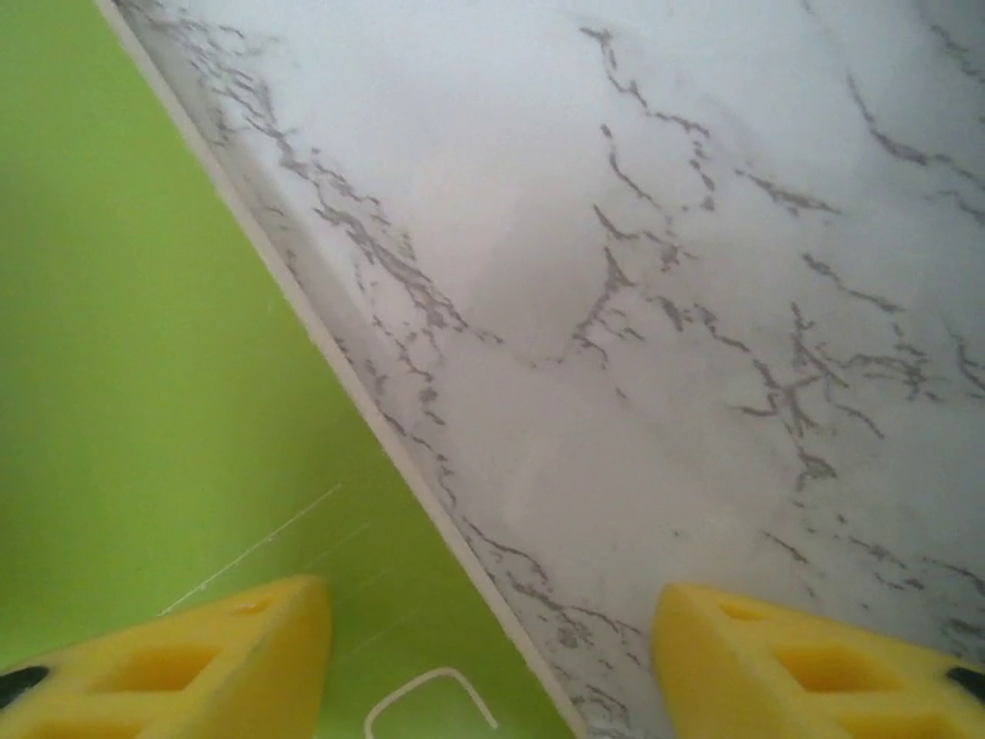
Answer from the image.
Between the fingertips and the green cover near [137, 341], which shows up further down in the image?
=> the fingertips
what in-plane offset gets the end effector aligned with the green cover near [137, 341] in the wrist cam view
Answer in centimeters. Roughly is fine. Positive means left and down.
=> +7, -3
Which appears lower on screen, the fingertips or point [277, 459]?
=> the fingertips
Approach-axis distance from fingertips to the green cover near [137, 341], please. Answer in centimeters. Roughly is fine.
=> 4
